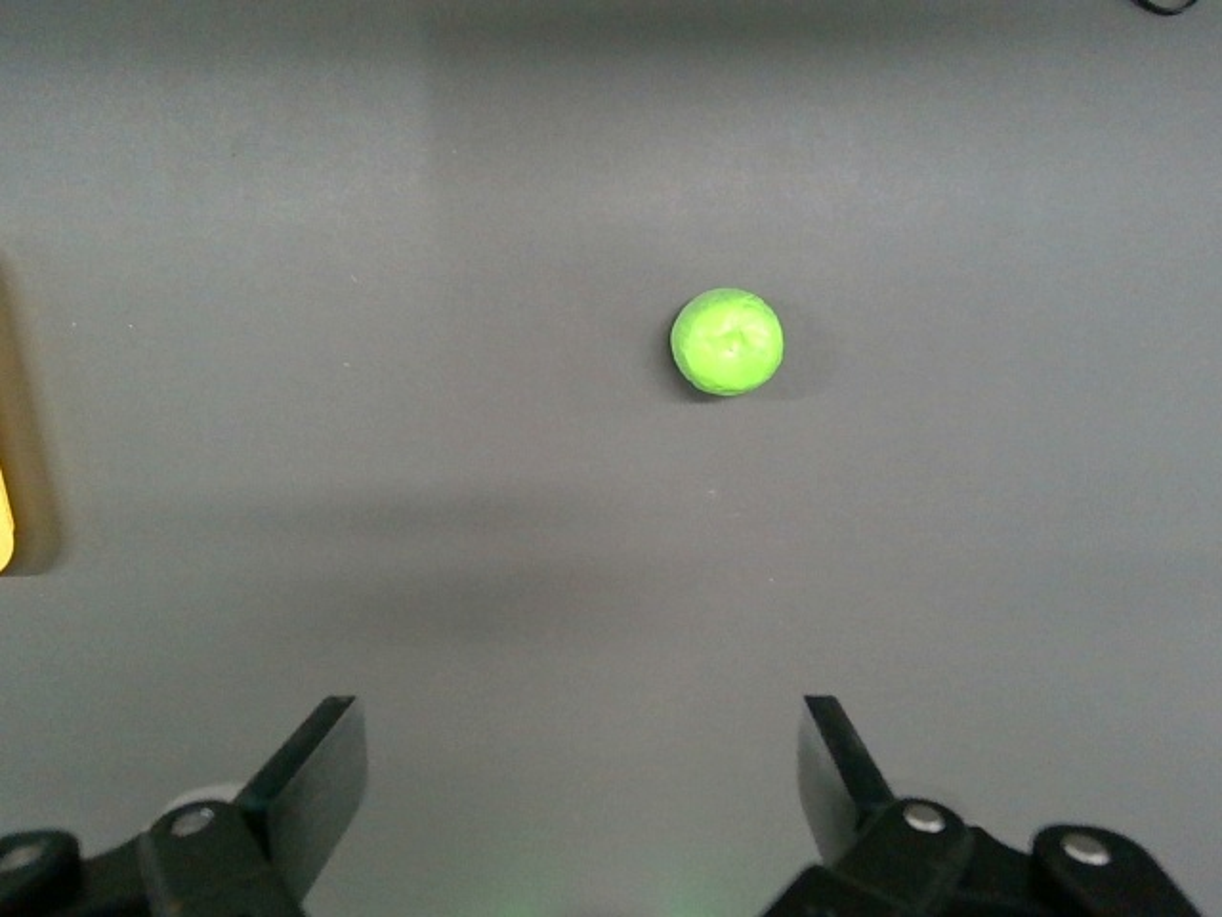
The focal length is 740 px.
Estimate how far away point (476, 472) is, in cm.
55.9
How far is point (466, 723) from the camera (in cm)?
60.5
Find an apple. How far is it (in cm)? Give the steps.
Location: (726, 342)
Edges: (669, 342), (783, 342)
Size in pixels = 783 - 669 = 114 px
True size: about 7.5 cm
Depth = focal length * true size / size in pixels = 740 * 7.5 / 114 = 48.7 cm
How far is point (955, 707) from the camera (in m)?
0.593
